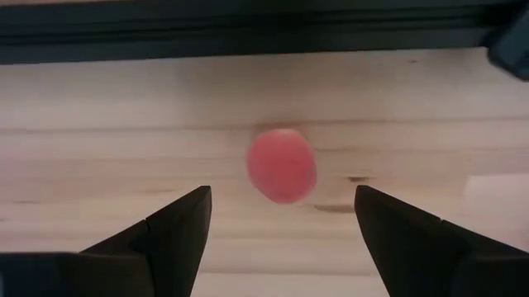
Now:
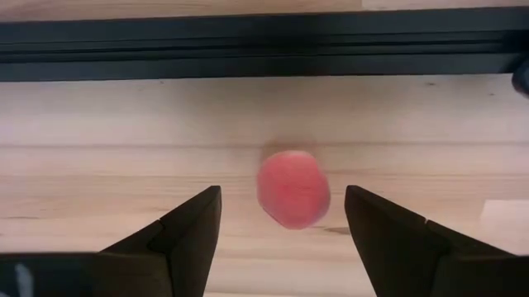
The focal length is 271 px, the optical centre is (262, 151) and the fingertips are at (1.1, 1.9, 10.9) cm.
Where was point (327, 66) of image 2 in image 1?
[322, 42]
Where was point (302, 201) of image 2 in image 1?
[292, 180]
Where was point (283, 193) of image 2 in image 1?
[273, 172]
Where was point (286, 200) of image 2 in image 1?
[277, 178]
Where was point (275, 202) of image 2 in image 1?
[266, 181]
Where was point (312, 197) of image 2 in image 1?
[301, 176]
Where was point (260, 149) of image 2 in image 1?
[252, 129]
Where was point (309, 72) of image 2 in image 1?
[305, 49]
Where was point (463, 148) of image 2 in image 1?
[444, 124]
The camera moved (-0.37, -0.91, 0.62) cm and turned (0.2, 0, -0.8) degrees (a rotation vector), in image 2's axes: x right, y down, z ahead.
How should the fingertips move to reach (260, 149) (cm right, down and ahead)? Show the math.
In image 1: (252, 129)
Lens distortion: small
Without the rotation = (252, 129) rotated by (-0.2, 0, 0.8) degrees = (252, 130)
Shift in y = 130 - 149 = -19 px
Pixels from centre = 130 - 151 = -21 px
Depth = (focal length · move down - pixels from centre · move ahead) / shift = (271 · (-0.91) - (-21) · 0.62) / (-19) = (-246.61 - (-13.02)) / (-19) = -233.59 / (-19) = 12.3 cm
Right of the camera = (x - centre x) · depth / focal length = (260 - 262) · 12.3 / 271 = -0.1 cm
Down from the camera = (y - centre y) · depth / focal length = (149 - 151) · 12.3 / 271 = -0.1 cm
From the fingertips = (right, down, depth) - fingertips = (-0.1, -0.1, 12.3) - (1.1, 1.9, 10.9) = (-1.2, -2.0, 1.4) cm
Is that point where the fingertips would close? no
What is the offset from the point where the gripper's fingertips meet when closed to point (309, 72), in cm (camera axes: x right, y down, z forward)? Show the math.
In image 1: (305, 49)
Lens distortion: small
Without the rotation = (305, 49) rotated by (-0.2, 0, 0.8) degrees = (306, 51)
Shift in y = 51 - 72 = -21 px
Pixels from centre = 51 - 151 = -100 px
Depth = (focal length · move down - pixels from centre · move ahead) / shift = (271 · (-0.91) - (-100) · 0.62) / (-21) = (-246.61 - (-62)) / (-21) = -184.61 / (-21) = 8.8 cm
Right of the camera = (x - centre x) · depth / focal length = (309 - 262) · 8.8 / 271 = 1.5 cm
Down from the camera = (y - centre y) · depth / focal length = (72 - 151) · 8.8 / 271 = -2.6 cm
From the fingertips = (right, down, depth) - fingertips = (1.5, -2.6, 8.8) - (1.1, 1.9, 10.9) = (0.4, -4.5, -2.1) cm
Is that point where the fingertips would close? no
